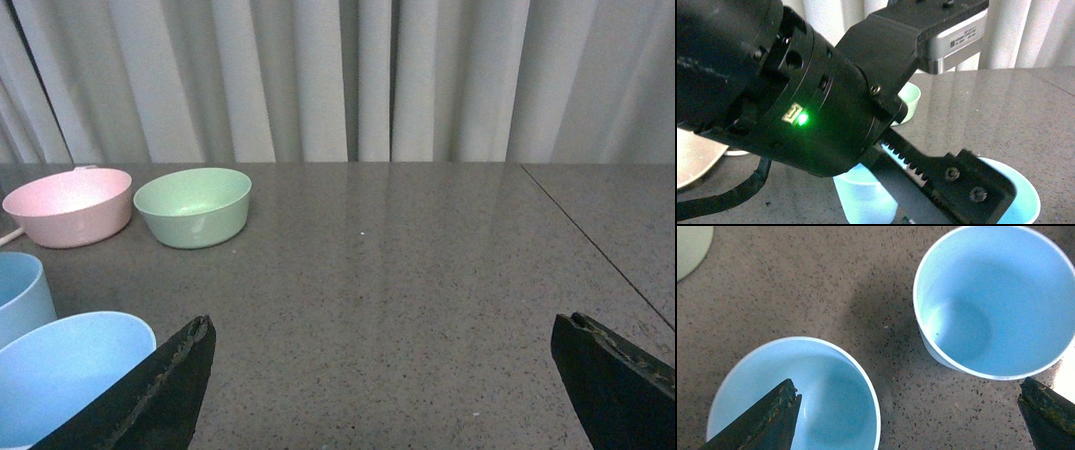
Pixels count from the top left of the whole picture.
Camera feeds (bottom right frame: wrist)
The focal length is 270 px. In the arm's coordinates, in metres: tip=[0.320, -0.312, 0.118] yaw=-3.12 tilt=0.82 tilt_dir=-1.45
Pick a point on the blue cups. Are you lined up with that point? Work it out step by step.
Blue cups: pixel (1000, 299)
Spot straight below the gripper: (902, 394)
Error right in the picture ≈ 0.065 m
Error up in the picture ≈ 0.061 m
Picture right, in the arm's axes = (cos(yaw), sin(yaw)) = (cos(-3.12), sin(-3.12)) = (-1.000, -0.022)
Picture up, in the arm's axes = (-sin(yaw), cos(yaw)) = (0.022, -1.000)
Move = error right × picture right + error up × picture up = 0.065 × (-1.000, -0.022) + 0.061 × (0.022, -1.000) = (-0.064, -0.062) m
New position = tip + move = (0.320, -0.312) + (-0.064, -0.062) = (0.256, -0.374) m
Length of the move = √((-0.064)² + (-0.062)²) = 0.089 m
Lined up (within 0.02 m)? 0.089 ≥ 0.02, so no
